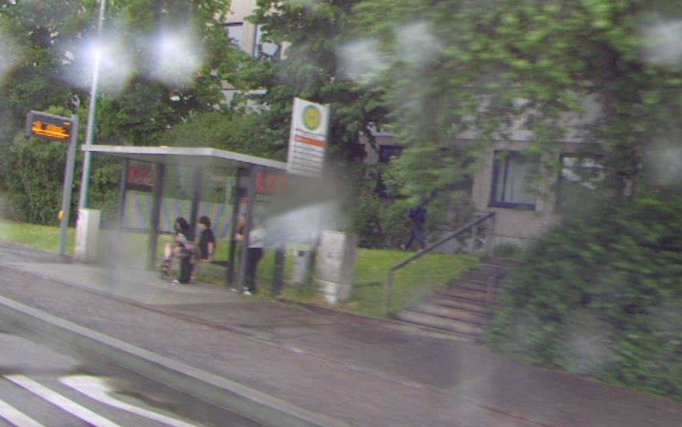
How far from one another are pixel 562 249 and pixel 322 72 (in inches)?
502

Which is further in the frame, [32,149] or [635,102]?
[32,149]

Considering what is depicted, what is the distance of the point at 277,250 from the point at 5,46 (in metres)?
21.7

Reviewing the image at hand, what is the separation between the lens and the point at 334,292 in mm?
13258

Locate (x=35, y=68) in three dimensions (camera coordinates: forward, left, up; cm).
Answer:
(3492, 1243, 575)

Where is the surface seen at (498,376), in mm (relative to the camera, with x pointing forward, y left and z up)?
(8507, -1839, -1840)

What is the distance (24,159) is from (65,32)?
5.24 m

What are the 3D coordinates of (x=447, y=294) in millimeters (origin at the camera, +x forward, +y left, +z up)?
(12496, -1813, -1319)

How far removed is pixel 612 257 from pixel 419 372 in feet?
9.73

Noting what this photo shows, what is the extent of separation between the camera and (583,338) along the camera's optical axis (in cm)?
927

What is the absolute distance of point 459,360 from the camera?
933 centimetres

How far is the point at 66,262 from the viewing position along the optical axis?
17466 mm

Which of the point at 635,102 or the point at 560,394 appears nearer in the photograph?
the point at 560,394

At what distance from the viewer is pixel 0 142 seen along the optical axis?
34.6 meters

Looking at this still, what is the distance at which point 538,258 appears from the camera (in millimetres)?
10365

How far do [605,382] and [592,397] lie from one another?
1037 mm

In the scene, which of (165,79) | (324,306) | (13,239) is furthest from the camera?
(165,79)

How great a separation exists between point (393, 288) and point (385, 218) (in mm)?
7553

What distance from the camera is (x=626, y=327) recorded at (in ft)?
29.5

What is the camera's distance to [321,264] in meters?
16.6

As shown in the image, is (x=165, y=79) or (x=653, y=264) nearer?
(x=653, y=264)

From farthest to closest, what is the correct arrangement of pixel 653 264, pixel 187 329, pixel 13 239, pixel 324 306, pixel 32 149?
1. pixel 32 149
2. pixel 13 239
3. pixel 324 306
4. pixel 187 329
5. pixel 653 264

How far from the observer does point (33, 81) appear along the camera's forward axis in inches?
1290
